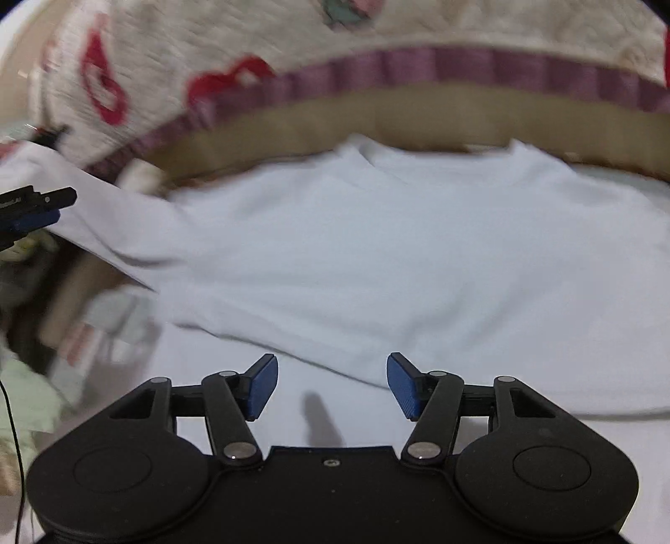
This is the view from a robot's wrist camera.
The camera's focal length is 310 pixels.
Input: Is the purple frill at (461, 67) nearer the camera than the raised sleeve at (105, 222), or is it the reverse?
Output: Going with the purple frill.
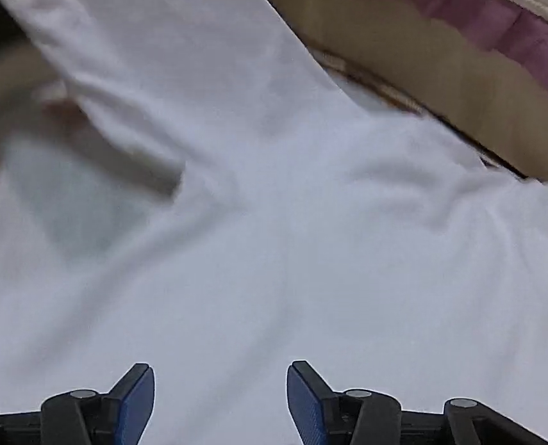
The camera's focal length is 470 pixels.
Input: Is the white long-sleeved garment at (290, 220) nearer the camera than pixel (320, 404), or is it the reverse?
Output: Going with pixel (320, 404).
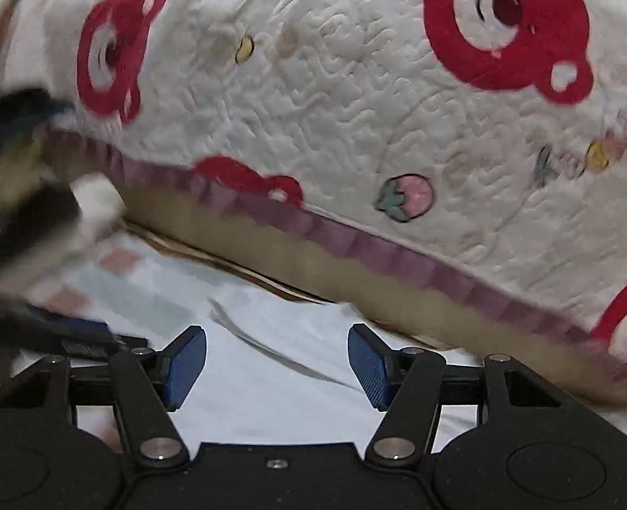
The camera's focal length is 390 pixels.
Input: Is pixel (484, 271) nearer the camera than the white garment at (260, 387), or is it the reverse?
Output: Going with the white garment at (260, 387).
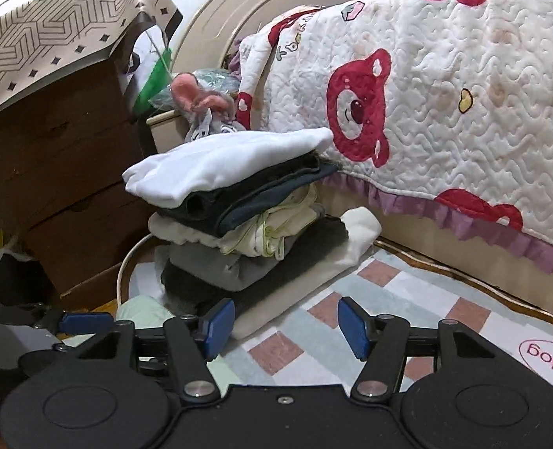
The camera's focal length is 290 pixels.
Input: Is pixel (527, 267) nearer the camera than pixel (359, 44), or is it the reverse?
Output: Going with pixel (527, 267).
